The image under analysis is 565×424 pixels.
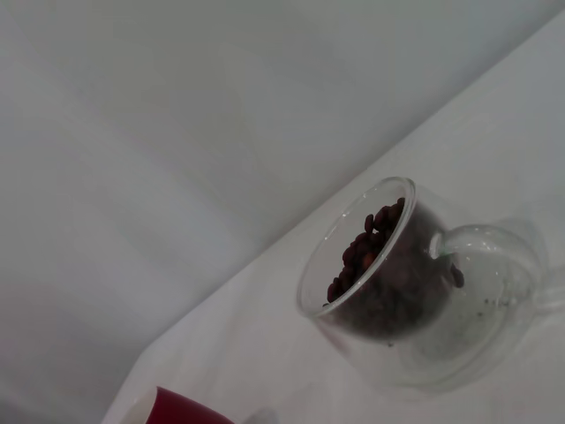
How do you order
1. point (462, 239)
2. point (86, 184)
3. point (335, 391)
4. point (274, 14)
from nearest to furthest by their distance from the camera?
1. point (462, 239)
2. point (335, 391)
3. point (274, 14)
4. point (86, 184)

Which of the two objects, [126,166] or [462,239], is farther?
[126,166]

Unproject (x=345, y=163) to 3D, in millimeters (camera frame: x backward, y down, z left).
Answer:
(-590, -55, -63)

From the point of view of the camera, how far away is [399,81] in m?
0.519

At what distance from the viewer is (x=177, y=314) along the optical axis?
2.748 feet

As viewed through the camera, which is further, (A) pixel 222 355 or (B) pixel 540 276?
(A) pixel 222 355

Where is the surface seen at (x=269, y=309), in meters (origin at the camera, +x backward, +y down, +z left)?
(-0.535, 0.097, 0.019)

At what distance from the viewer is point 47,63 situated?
0.595m

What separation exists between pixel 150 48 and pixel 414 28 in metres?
0.265

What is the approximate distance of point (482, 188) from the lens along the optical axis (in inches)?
13.84

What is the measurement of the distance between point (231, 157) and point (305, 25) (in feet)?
0.594

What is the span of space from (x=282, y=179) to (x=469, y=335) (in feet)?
1.269

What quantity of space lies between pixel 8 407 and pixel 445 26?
120.8cm

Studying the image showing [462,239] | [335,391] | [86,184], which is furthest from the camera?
[86,184]

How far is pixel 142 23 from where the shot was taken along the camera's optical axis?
0.541 m

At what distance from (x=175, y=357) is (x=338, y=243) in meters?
0.508

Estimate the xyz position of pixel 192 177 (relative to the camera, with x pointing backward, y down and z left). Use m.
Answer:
(-0.655, -0.043, 0.118)

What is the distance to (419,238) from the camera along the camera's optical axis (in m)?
0.238

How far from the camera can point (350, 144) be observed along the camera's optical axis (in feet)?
1.883

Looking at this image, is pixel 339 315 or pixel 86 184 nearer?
pixel 339 315

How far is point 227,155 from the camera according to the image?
0.620 meters

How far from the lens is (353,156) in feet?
1.912

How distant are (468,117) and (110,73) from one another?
37.7cm
